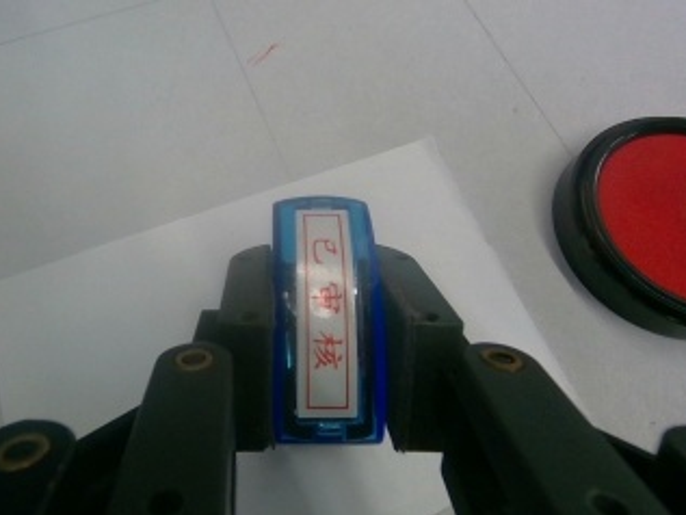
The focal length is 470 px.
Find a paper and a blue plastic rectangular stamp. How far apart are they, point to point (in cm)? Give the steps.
Paper: pixel (96, 310), depth ~ 14.0 cm
Blue plastic rectangular stamp: pixel (330, 340), depth ~ 8.2 cm
Offset across the image ~ 6.3 cm
Depth offset = 14.0 - 8.2 = 5.8 cm
Straight-line distance = sqrt(offset across the image**2 + depth offset**2) = sqrt(6.3**2 + 5.8**2) = 8.6 cm
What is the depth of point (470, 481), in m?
0.066
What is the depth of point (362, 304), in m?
0.086
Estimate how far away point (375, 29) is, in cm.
17.7
